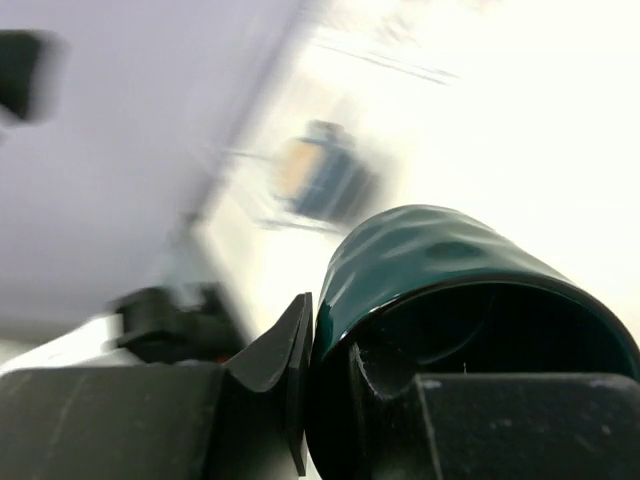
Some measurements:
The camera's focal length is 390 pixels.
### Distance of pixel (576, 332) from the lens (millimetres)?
Looks like 116 millimetres.

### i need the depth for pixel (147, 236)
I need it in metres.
Pixel (147, 236) sits about 0.733 metres away.

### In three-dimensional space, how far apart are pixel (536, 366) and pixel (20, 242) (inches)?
Around 29.6 inches, point to point.

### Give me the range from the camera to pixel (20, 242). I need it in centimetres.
Looks like 62.5 centimetres.

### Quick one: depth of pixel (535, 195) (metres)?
0.302 metres, roughly.

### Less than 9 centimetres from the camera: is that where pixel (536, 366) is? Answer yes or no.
No

